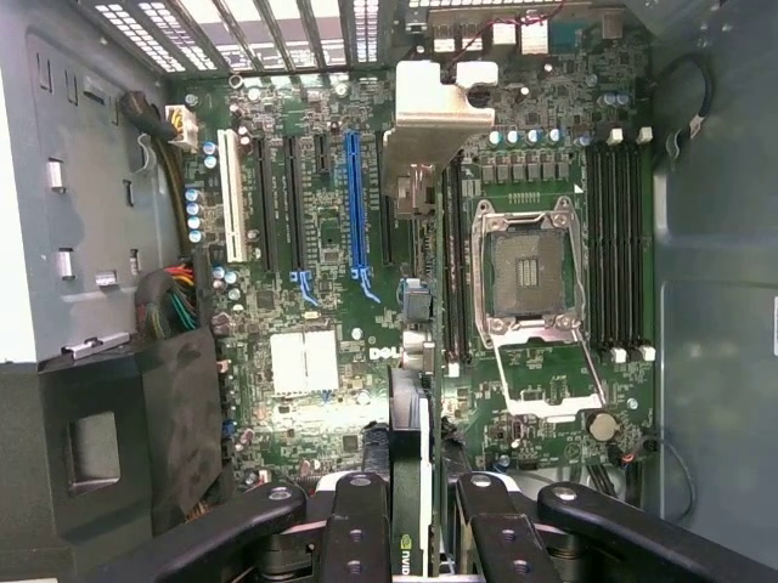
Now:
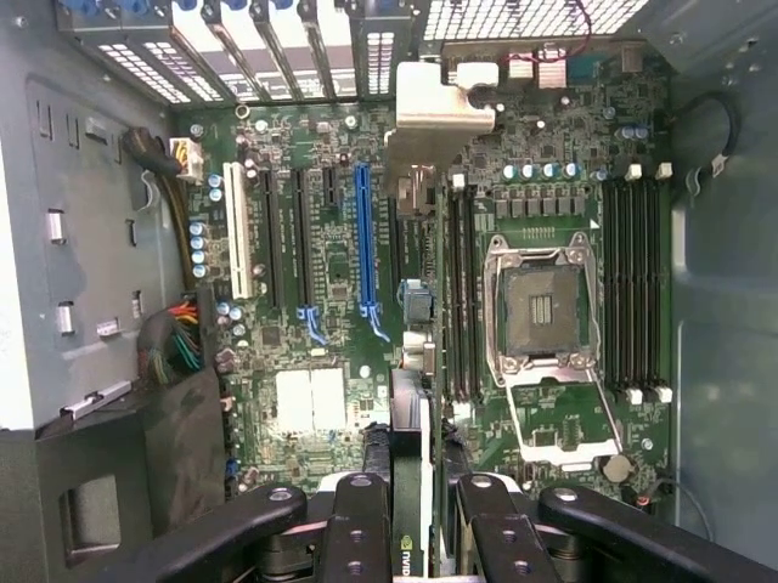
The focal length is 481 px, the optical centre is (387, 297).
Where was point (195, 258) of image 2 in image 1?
[190, 223]
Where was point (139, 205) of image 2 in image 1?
[136, 167]
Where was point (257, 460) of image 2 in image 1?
[252, 422]
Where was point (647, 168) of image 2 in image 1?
[628, 132]
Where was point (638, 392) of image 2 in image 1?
[622, 351]
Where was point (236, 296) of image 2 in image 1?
[231, 260]
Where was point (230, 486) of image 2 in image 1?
[226, 446]
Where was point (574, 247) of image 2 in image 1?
[558, 211]
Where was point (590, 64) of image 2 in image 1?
[572, 32]
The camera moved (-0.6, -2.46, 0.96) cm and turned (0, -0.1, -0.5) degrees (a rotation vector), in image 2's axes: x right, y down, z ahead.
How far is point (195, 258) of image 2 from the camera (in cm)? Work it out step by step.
Same point in image 1: (190, 223)
Lens distortion: small
Corrected for the turn = (190, 223) rotated by (0, 0.1, 0.5) degrees = (192, 221)
Disparity in y = 221 - 258 = -37 px
Pixels from centre = 221 - 297 = -76 px
Depth = (focal length * move down - pixels from centre * move ahead) / disparity = (481 * (-2.46) - (-76) * 0.96) / (-37) = (-1183.26 - (-72.96)) / (-37) = -1110.3 / (-37) = 30.0 cm
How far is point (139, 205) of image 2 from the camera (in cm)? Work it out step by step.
Same point in image 1: (136, 167)
Lens distortion: small
Corrected for the turn = (136, 167) rotated by (0, 0.1, 0.5) degrees = (138, 165)
Disparity in y = 165 - 205 = -40 px
Pixels from centre = 165 - 297 = -132 px
Depth = (focal length * move down - pixels from centre * move ahead) / disparity = (481 * (-2.46) - (-132) * 0.96) / (-40) = (-1183.26 - (-126.72)) / (-40) = -1056.54 / (-40) = 26.4 cm
